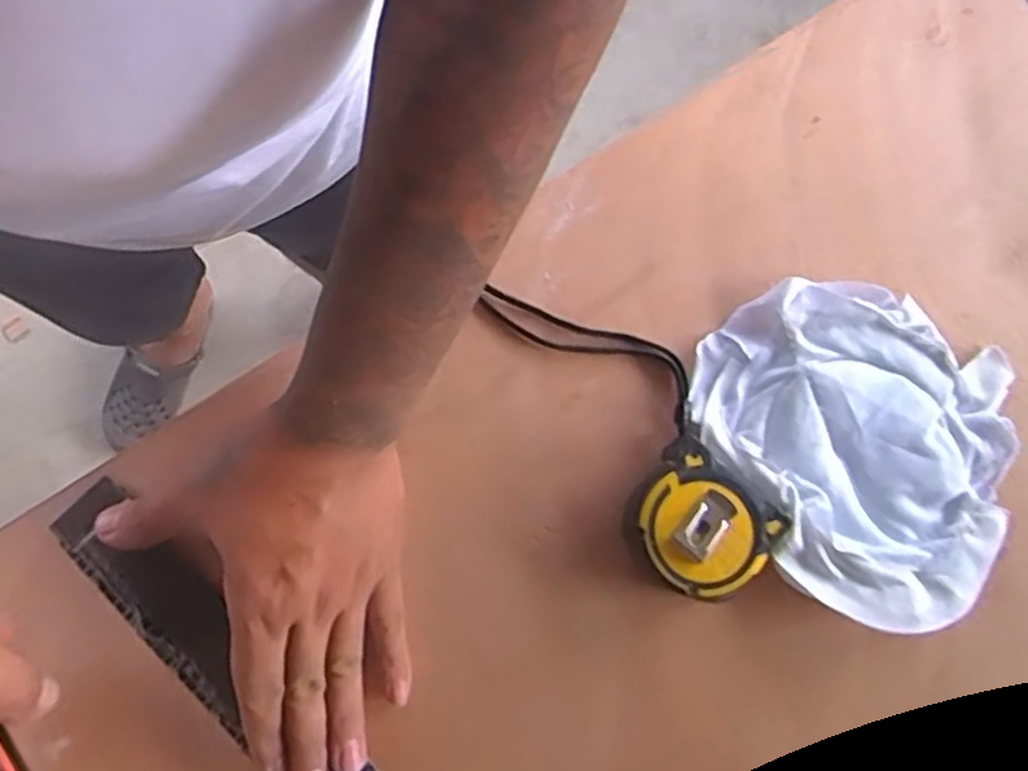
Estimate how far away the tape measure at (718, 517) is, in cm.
40.8
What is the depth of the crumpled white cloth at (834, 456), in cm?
42.7
